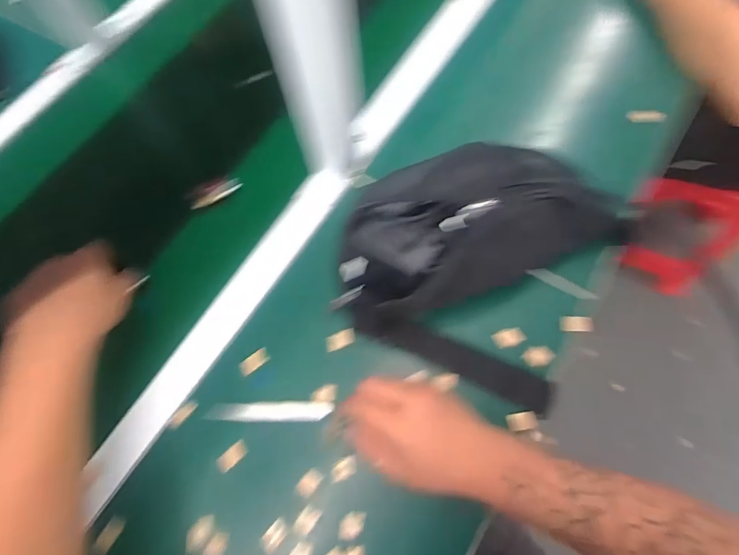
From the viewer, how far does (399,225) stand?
1.230ft

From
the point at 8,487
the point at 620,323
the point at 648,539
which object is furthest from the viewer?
the point at 620,323

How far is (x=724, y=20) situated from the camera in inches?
19.77

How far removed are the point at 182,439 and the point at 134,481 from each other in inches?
2.31

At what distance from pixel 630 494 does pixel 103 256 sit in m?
0.524

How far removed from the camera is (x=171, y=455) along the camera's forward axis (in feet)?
1.282

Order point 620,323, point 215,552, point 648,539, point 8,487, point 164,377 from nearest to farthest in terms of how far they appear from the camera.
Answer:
1. point 8,487
2. point 648,539
3. point 215,552
4. point 164,377
5. point 620,323

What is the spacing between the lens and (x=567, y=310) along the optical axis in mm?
423

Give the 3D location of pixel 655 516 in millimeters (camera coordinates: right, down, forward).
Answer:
(222, 186, 315)

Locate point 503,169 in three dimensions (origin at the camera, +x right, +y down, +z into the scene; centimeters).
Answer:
(13.6, -11.0, 41.4)

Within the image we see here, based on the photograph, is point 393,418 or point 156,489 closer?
point 393,418

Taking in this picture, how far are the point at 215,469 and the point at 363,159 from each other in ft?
1.225

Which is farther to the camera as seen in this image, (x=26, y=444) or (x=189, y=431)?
(x=189, y=431)

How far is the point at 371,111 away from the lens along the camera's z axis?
0.518 meters

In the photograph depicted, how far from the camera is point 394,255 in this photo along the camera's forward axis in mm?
358

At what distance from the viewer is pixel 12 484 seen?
0.270 metres

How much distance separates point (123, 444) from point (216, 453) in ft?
0.318

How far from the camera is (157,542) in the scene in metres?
0.365

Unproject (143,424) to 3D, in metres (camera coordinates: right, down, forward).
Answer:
(-0.227, 0.148, 0.408)

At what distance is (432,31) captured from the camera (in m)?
0.581

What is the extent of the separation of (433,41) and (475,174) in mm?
276

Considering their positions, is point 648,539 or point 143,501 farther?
point 143,501

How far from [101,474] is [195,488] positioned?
0.096m
